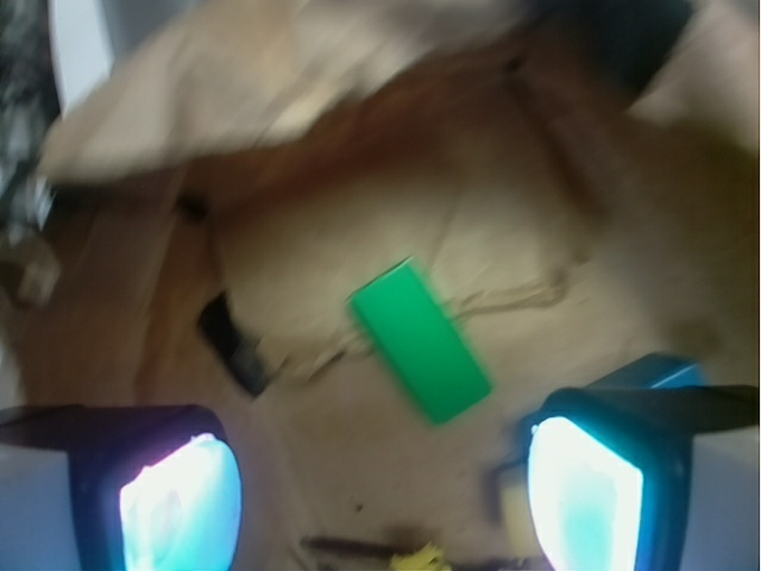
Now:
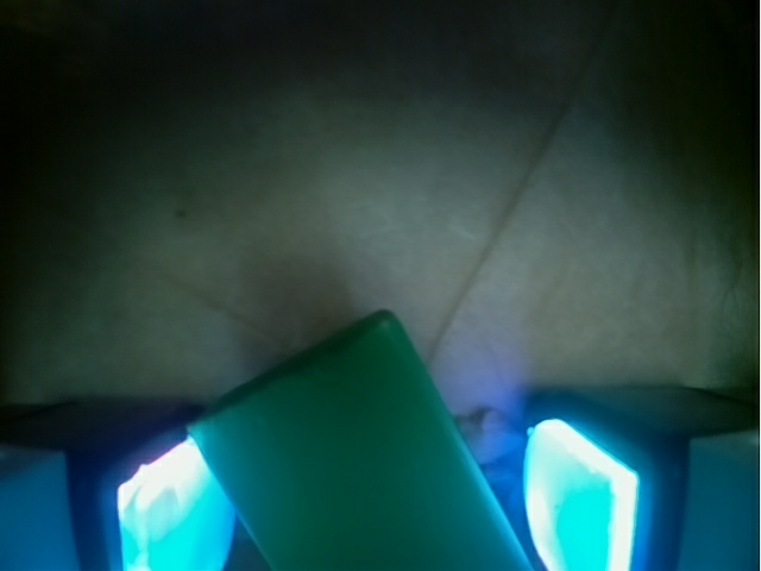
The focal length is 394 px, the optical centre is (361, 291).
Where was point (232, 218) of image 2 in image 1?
[343, 233]
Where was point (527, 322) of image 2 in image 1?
[462, 261]
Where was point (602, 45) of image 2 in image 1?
[483, 147]
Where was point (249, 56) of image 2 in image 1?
[341, 167]
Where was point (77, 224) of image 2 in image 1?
[277, 241]
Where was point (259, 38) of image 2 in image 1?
[345, 159]
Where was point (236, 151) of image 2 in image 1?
[341, 206]
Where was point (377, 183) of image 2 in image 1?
[399, 213]
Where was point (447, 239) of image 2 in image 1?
[428, 232]
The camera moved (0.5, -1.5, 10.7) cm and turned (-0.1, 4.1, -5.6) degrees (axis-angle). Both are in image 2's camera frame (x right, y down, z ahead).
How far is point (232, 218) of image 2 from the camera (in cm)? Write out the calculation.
In image 1: (343, 233)
Lens distortion: small
Corrected for the turn = (343, 233) rotated by (0.1, -4.1, 5.6) degrees = (320, 229)
Parallax in x = 320 − 232 = 88 px
Pixels from centre = 320 − 361 = -41 px
Depth = (focal length × move right − pixels from centre × move ahead) / parallax = (394 × 0.5 − (-41) × 10.7) / 88 = (197 − (-438.7)) / 88 = 635.7 / 88 = 7.2 cm
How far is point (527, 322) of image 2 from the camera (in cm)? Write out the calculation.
In image 1: (462, 261)
Lens distortion: small
Corrected for the turn = (462, 261) rotated by (0.1, -4.1, 5.6) degrees = (435, 269)
Parallax in x = 435 − 527 = -92 px
Pixels from centre = 435 − 361 = 74 px
Depth = (focal length × move right − pixels from centre × move ahead) / parallax = (394 × 0.5 − 74 × 10.7) / (-92) = (197 − 791.8) / (-92) = -594.8 / (-92) = 6.5 cm
